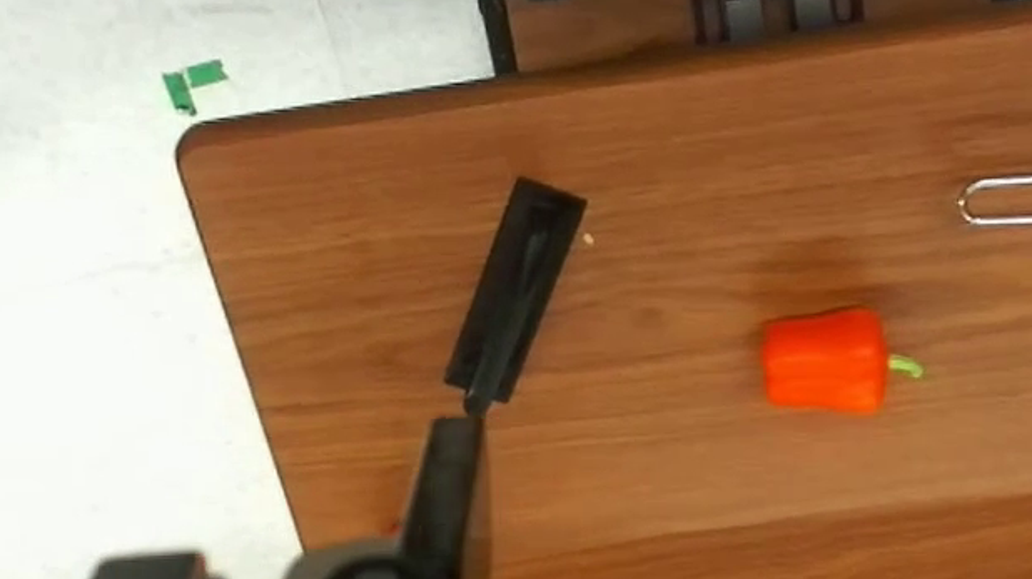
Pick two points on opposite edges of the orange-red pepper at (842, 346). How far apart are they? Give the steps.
Real size ≈ 4.7 cm
Edges: (842, 309), (842, 411)
Apparent size = 411 − 309 = 102 px
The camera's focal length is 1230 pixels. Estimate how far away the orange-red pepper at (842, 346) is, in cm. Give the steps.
Distance = focal length × real size ÷ apparent size = 1230 × 4.7 ÷ 102 = 56.7 cm
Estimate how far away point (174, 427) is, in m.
1.54
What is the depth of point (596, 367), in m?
0.61
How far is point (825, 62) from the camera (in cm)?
53.8
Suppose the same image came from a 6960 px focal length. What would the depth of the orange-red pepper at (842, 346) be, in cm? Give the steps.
Distance = focal length × real size ÷ apparent size = 6960 × 4.7 ÷ 102 = 320.7 cm
